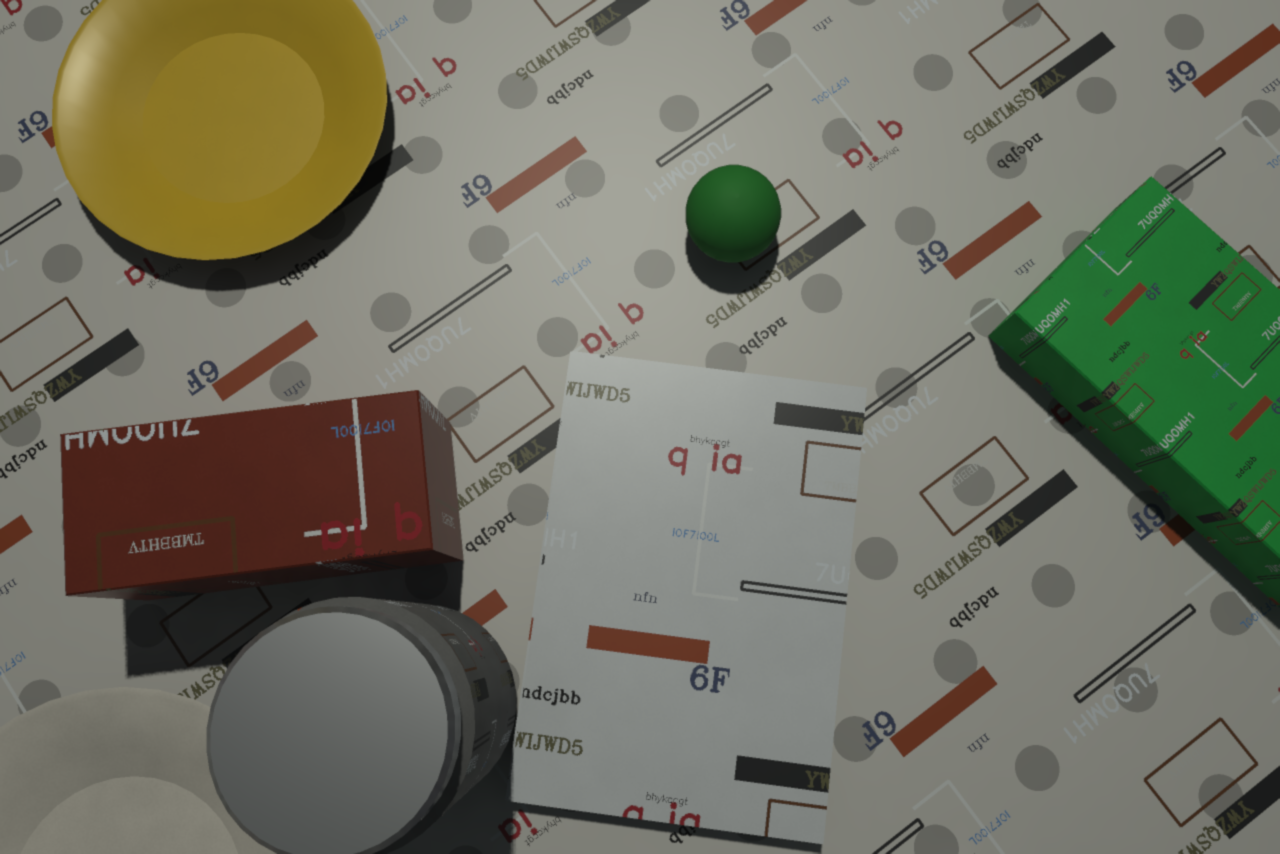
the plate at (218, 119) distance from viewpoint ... 20.5 inches
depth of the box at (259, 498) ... 16.6 inches
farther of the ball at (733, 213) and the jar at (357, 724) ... the ball
